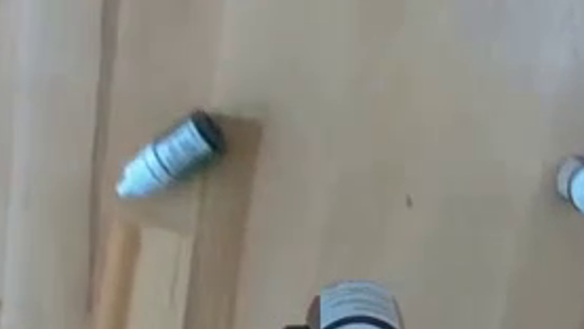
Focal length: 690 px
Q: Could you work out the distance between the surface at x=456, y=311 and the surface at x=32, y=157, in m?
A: 0.191 meters
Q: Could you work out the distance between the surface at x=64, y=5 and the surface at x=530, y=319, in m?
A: 0.228 meters
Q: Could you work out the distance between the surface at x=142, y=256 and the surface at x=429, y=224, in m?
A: 0.122 meters
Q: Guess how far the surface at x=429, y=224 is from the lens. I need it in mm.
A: 270 millimeters
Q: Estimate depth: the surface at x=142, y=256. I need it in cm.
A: 29.4 centimeters
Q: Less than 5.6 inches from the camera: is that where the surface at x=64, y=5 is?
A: No
